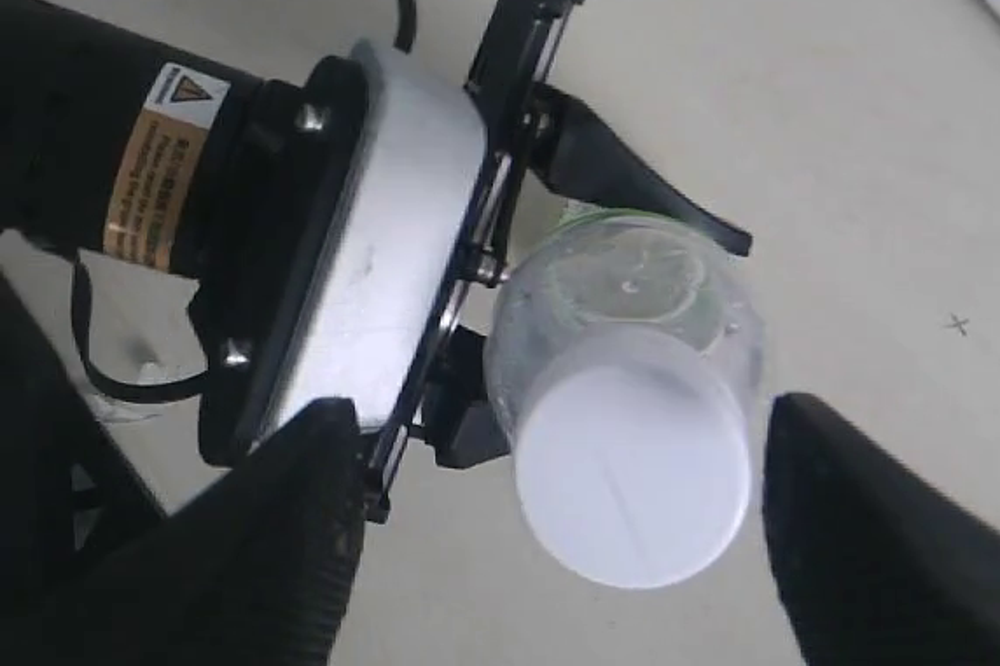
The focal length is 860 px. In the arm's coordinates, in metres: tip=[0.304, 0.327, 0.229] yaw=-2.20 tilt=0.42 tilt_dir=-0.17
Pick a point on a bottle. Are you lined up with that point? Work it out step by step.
Bottle: at (623, 348)
Going straight down, the gripper lands at: (587, 431)
Gap right in the image ≈ 0.005 m
Gap up in the image ≈ 0.012 m
Image right, in the arm's axes = (cos(yaw), sin(yaw)) = (cos(-2.20), sin(-2.20)) = (-0.589, -0.808)
Image up, in the arm's axes = (-sin(yaw), cos(yaw)) = (0.808, -0.589)
Move = gap right × image right + gap up × image up = 0.005 × (-0.589, -0.808) + 0.012 × (0.808, -0.589) = (0.007, -0.011) m
New position = tip + move = (0.304, 0.327) + (0.007, -0.011) = (0.311, 0.316) m
Length of the move = √(0.007² + (-0.011)²) = 0.013 m
Lined up (within 0.02 m)? 0.013 < 0.02, so yes
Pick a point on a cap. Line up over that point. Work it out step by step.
Cap: at (631, 450)
Going straight down, the gripper lands at: (587, 431)
Gap right in the image ≈ 0.007 m
Gap up in the image ≈ -0.002 m
Image right, in the arm's axes = (cos(yaw), sin(yaw)) = (cos(-2.20), sin(-2.20)) = (-0.589, -0.808)
Image up, in the arm's axes = (-sin(yaw), cos(yaw)) = (0.808, -0.589)
Move = gap right × image right + gap up × image up = 0.007 × (-0.589, -0.808) + (-0.002) × (0.808, -0.589) = (-0.006, -0.004) m
New position = tip + move = (0.304, 0.327) + (-0.006, -0.004) = (0.298, 0.323) m
Length of the move = √((-0.006)² + (-0.004)²) = 0.007 m
Lined up before the move (within 0.02 m)? 0.007 < 0.02, so yes
